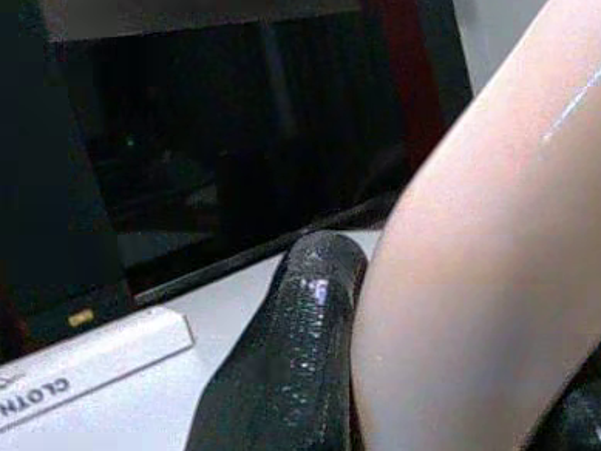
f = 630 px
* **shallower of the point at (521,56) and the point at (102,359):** the point at (521,56)
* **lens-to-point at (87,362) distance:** 908 millimeters
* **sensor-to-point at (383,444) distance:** 62 millimeters
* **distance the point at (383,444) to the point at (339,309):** 15 millimeters
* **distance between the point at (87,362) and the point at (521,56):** 929 millimeters
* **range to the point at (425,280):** 59 millimeters
